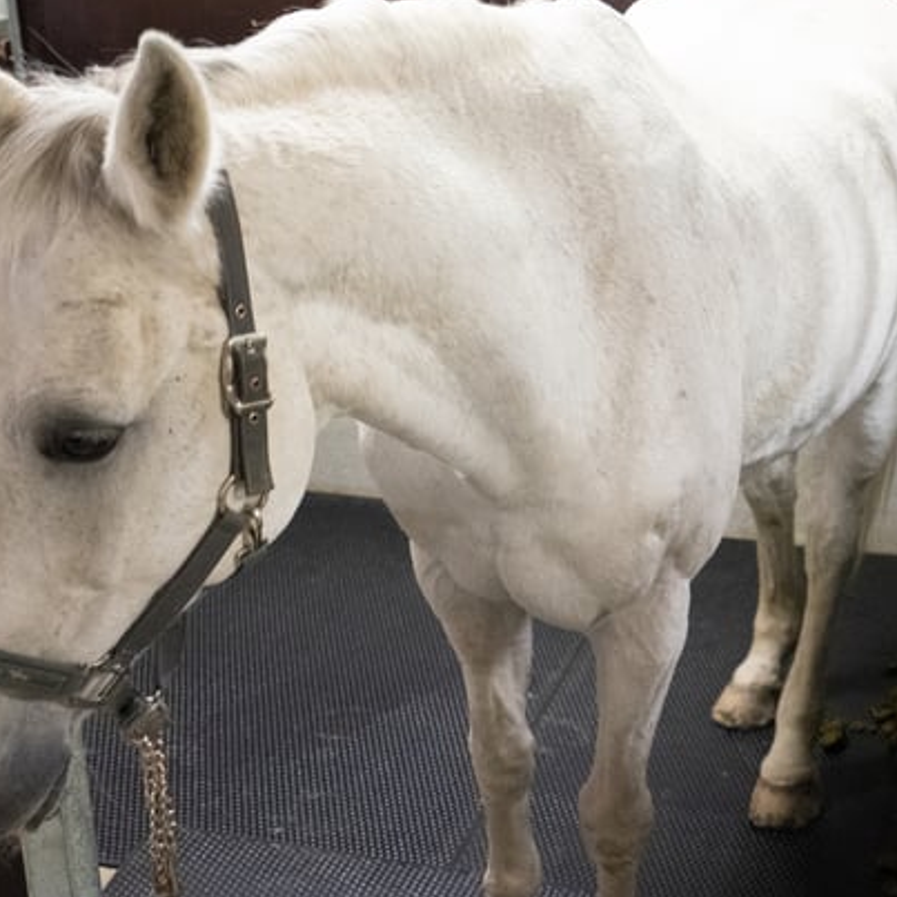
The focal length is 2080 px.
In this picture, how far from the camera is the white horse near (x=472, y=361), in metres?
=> About 2.189 m.
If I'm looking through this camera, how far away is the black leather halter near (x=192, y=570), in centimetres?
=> The depth is 195.9 cm.
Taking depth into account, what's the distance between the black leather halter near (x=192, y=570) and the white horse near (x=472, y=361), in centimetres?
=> About 39.5 cm, straight-line.
